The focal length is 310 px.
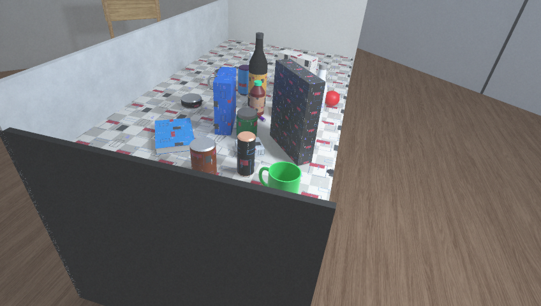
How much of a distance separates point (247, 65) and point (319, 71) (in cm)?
38.2

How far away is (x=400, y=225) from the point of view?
1.732 metres

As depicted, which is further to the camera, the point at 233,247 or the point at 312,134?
the point at 312,134

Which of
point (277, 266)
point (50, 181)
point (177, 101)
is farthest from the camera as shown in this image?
point (177, 101)

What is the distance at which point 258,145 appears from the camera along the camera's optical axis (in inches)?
41.43

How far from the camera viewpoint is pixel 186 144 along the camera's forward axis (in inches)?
40.99

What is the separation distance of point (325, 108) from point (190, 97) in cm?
58.6

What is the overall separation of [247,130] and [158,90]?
1.903 ft

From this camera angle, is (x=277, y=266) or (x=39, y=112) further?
(x=39, y=112)

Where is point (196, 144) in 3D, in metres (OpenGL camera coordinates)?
(-0.209, 0.024, -0.892)

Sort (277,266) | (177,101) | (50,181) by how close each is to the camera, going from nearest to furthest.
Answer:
1. (277,266)
2. (50,181)
3. (177,101)

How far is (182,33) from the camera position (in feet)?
5.244

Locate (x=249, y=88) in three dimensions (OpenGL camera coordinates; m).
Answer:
(-0.089, 0.267, -1.310)

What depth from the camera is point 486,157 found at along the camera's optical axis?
2380 mm

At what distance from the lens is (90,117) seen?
1112 millimetres

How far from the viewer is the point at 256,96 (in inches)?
48.77

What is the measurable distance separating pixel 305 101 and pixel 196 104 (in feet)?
1.865

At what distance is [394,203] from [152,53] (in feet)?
5.071

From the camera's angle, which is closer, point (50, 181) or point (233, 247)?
point (233, 247)

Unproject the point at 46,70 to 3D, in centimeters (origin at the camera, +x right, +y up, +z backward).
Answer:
(-65.1, 24.0, -91.2)

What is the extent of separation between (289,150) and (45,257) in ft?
4.069

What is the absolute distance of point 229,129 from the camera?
1.132 meters

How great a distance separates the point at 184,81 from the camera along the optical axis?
1.532 m
